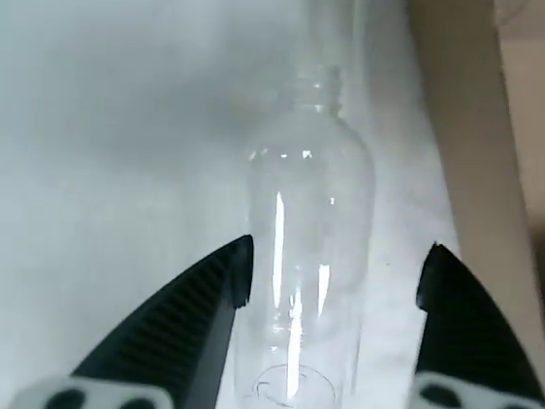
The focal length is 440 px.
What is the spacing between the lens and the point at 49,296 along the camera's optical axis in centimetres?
15.7

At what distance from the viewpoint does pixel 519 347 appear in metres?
0.088

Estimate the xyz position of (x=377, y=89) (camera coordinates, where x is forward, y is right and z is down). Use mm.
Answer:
(142, 34, -38)

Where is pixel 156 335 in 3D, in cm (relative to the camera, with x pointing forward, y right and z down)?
(9.5, -2.5, 2.8)

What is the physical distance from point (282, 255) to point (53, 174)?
80 mm

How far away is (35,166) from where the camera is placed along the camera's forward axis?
0.469 ft

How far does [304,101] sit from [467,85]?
0.164ft

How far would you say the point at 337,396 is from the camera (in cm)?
17.6

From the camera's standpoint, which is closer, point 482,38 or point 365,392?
point 482,38

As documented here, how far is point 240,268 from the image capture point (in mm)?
126

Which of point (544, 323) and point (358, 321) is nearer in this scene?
point (544, 323)

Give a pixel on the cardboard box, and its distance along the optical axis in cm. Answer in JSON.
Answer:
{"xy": [464, 168], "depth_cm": 13.1}

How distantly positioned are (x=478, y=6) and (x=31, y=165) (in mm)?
135

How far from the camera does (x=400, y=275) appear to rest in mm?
163

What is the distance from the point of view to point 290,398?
175 millimetres

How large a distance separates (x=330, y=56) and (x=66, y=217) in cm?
10.2

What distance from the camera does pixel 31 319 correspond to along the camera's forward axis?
15.9 centimetres

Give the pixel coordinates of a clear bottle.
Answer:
(306,215)
